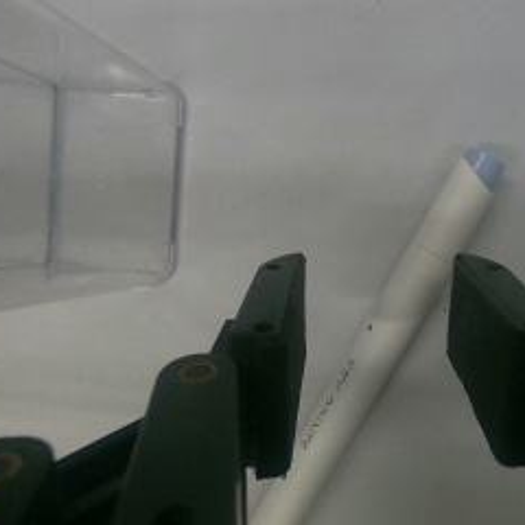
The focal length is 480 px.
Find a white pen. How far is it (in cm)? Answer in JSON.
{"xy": [390, 329], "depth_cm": 12.1}
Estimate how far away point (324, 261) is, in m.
0.14
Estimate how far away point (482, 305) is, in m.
0.08
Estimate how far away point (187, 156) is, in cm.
14.2
